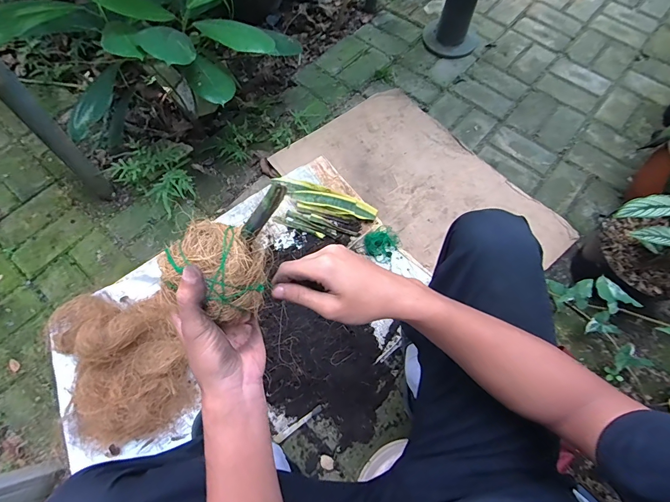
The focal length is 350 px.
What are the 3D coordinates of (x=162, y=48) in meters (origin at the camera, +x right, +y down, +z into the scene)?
(-0.324, -0.381, 0.661)

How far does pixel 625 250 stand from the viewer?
77.9 centimetres

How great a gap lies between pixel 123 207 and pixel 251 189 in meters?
0.353

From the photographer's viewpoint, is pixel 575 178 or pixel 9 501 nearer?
pixel 9 501

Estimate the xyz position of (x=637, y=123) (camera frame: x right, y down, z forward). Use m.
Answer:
(0.960, -0.406, 1.119)

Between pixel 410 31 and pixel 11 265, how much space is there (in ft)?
4.721

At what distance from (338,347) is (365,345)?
66 mm

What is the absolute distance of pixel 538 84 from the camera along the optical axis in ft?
3.893

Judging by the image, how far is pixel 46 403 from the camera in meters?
0.775

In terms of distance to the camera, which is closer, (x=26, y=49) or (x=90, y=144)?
(x=90, y=144)

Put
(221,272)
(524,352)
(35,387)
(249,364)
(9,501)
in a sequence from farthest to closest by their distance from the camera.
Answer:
(35,387), (9,501), (524,352), (249,364), (221,272)

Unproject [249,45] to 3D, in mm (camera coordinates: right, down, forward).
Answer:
(-183, -439, 753)

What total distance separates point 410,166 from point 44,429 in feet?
3.571

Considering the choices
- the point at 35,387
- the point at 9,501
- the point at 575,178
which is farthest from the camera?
the point at 575,178

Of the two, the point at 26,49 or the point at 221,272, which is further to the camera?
the point at 26,49

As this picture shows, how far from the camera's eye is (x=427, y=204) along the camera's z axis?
0.990 meters

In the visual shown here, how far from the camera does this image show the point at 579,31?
4.310ft

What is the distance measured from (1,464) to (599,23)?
220.8 centimetres

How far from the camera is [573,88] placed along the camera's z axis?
3.962ft

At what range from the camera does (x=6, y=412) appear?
76.7cm

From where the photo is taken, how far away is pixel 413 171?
102.7cm

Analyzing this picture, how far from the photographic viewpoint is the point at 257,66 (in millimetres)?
1209

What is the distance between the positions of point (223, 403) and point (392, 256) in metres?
0.672
